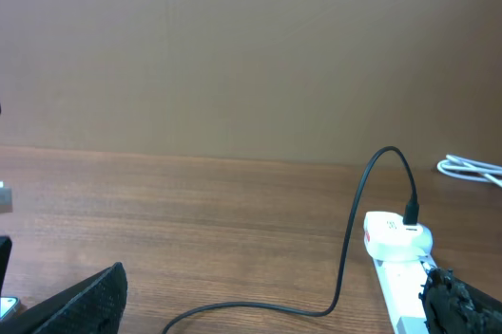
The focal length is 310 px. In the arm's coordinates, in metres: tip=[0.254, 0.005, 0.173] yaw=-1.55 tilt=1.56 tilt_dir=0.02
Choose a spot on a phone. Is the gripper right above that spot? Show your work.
Phone: pixel (9, 302)
Where the gripper would land: below the image
Error right in the image ≈ -0.247 m
Error up in the image ≈ 0.137 m
Image right, in the arm's axes = (cos(yaw), sin(yaw)) = (cos(-1.55), sin(-1.55)) = (0.021, -1.000)
Image up, in the arm's axes = (-sin(yaw), cos(yaw)) = (1.000, 0.021)
Move = error right · image right + error up · image up = -0.247 · (0.021, -1.000) + 0.137 · (1.000, 0.021) = (0.132, 0.250) m
New position = tip + move = (0.254, 0.005) + (0.132, 0.250) = (0.386, 0.255) m
Distance to move = √(0.132² + 0.250²) = 0.283 m
Lined up (within 0.02 m)? 0.283 ≥ 0.02, so no
